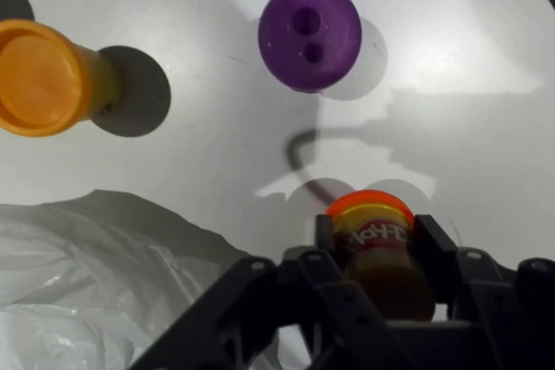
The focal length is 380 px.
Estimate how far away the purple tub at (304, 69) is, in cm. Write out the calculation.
Real span: about 4.5 cm
Opposite edges: (259, 46), (360, 46)
Apparent span = 360 - 259 = 101 px
Distance = focal length * real span / apparent span = 380 * 4.5 / 101 = 16.9 cm
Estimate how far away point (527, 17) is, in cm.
21.2
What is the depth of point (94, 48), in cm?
21.7
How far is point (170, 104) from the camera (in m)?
0.225
